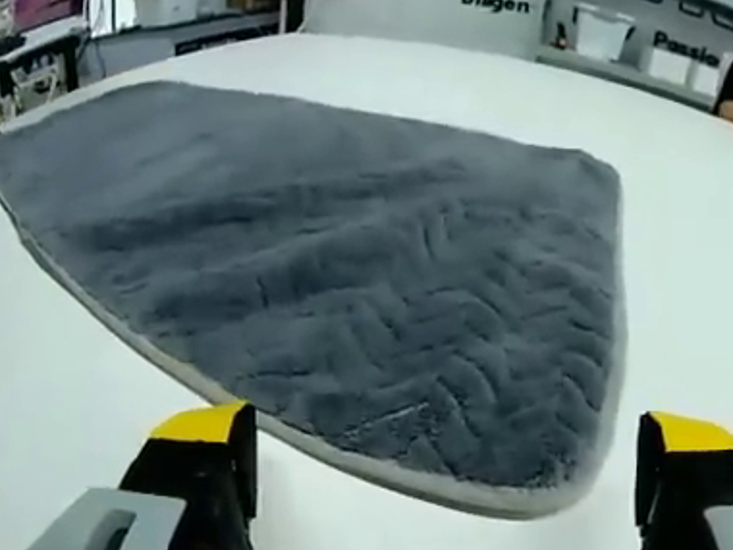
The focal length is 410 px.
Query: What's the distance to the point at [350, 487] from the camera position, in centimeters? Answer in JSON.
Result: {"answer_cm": 12.0}
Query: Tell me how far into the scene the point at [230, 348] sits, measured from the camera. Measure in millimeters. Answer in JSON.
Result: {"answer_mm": 163}
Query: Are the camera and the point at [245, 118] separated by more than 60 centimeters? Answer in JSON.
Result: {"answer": false}
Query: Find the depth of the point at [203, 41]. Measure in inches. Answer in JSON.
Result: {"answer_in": 82.0}
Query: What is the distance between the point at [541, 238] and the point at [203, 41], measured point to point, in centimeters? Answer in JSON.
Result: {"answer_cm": 258.3}
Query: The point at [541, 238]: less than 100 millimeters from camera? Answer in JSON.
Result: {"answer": false}
